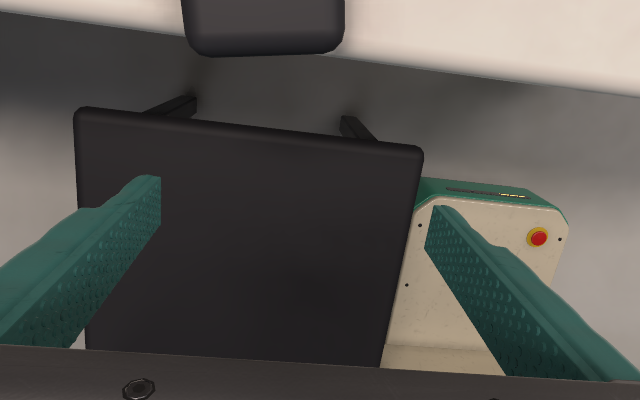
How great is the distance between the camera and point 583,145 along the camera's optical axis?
1107 millimetres

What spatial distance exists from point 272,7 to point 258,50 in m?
0.026

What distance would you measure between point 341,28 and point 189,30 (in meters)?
0.091

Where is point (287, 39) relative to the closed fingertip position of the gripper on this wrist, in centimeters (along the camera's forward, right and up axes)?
(5.2, -0.9, 10.4)

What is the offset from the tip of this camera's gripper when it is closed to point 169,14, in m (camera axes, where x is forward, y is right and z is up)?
(0.070, -0.087, 0.126)

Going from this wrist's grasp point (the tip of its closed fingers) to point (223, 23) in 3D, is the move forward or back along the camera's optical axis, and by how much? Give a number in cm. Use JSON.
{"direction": "forward", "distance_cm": 4.6}

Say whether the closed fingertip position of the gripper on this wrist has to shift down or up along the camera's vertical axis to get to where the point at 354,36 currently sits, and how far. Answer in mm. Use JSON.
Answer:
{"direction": "up", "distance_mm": 116}

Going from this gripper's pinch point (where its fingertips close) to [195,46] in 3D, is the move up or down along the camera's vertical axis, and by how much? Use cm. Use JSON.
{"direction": "up", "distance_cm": 10.0}

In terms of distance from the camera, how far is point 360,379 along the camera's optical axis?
75 millimetres

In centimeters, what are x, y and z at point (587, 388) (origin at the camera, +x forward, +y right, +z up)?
(8.0, 5.0, -3.5)

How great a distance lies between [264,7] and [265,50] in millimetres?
25

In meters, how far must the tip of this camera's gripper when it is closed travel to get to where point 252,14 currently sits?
0.128

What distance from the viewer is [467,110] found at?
41.68 inches

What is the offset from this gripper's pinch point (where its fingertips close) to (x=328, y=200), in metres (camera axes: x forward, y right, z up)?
(0.406, 0.022, 0.006)

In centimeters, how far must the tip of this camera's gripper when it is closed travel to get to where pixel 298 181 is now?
39.6

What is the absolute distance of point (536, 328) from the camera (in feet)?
0.394

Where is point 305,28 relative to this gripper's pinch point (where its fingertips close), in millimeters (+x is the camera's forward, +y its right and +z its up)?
(50, 2, 109)

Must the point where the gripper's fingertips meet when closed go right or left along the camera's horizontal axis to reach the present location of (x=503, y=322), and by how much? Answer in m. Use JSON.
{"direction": "right", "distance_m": 0.069}

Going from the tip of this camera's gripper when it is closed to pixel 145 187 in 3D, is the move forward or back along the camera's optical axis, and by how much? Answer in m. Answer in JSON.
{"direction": "back", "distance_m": 0.027}

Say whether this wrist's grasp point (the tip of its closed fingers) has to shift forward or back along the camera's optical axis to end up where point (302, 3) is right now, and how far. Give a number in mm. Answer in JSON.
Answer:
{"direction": "forward", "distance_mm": 45}
